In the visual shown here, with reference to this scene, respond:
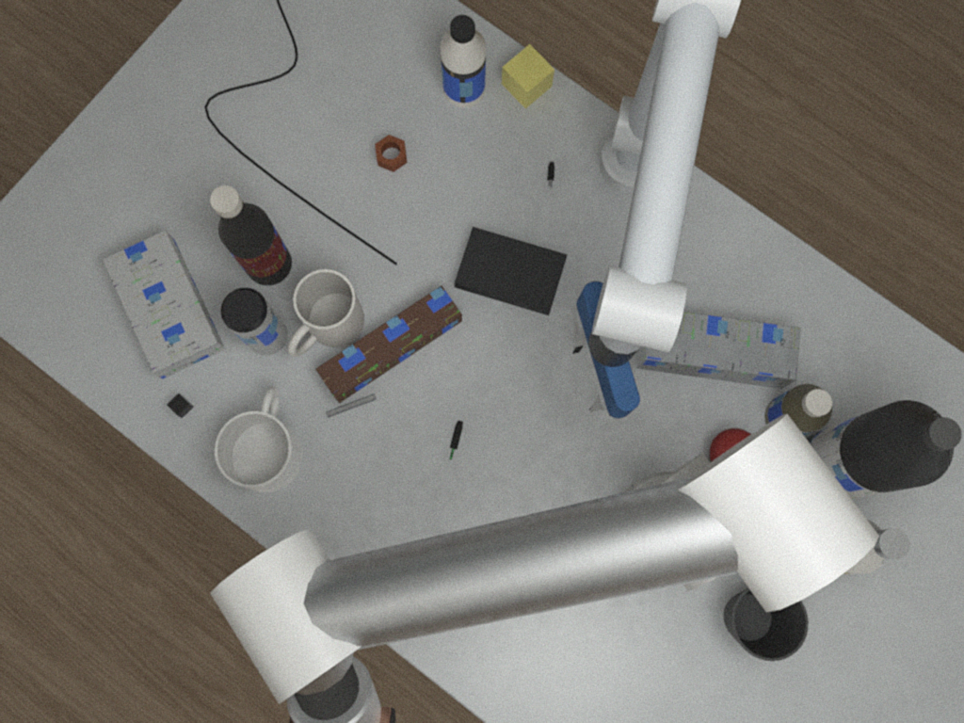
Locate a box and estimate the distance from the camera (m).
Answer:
(729, 351), 1.212 m

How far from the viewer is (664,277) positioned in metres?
0.865

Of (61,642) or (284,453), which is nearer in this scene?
(284,453)

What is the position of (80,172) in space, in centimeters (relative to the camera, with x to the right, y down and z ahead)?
(-52.1, -24.5, 131.8)

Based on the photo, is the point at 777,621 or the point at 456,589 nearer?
the point at 456,589

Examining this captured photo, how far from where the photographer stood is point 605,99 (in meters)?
2.108

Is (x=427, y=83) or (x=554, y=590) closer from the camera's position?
(x=554, y=590)

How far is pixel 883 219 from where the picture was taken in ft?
6.756

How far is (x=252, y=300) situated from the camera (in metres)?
1.148

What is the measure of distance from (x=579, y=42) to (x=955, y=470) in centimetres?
125.3

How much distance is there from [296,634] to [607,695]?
20.40 inches

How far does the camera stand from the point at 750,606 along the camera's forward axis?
3.972 ft

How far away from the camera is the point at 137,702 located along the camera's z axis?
1.867 meters

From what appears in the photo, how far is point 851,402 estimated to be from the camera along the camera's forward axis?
1264mm

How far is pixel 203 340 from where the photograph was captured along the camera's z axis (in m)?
1.234

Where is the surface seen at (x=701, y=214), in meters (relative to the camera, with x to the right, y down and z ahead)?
(0.284, -0.190, 1.312)

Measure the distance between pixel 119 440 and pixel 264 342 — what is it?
2.939ft

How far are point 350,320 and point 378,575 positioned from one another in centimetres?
45.8
